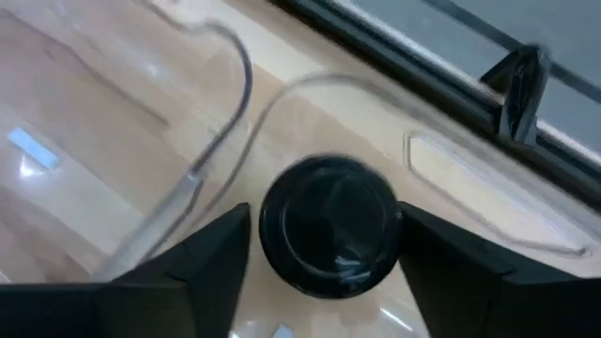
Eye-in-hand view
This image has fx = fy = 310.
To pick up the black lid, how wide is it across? Around 4.2 centimetres, I'd say.
